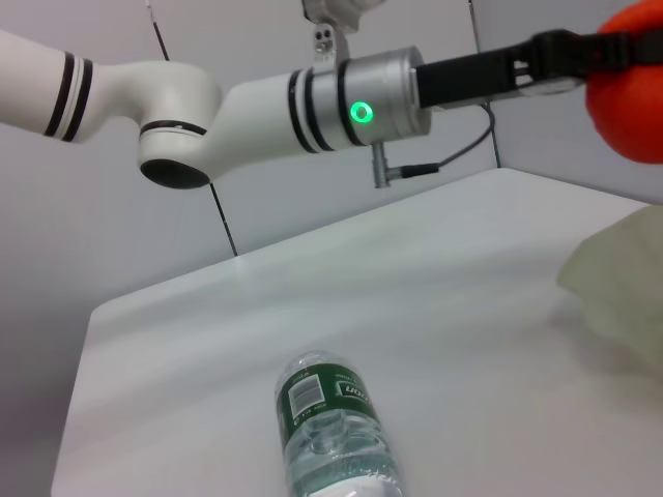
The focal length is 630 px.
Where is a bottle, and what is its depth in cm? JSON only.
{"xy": [337, 452], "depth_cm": 32.4}
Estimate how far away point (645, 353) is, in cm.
37.6
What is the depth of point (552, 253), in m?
0.60
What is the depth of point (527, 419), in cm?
39.0
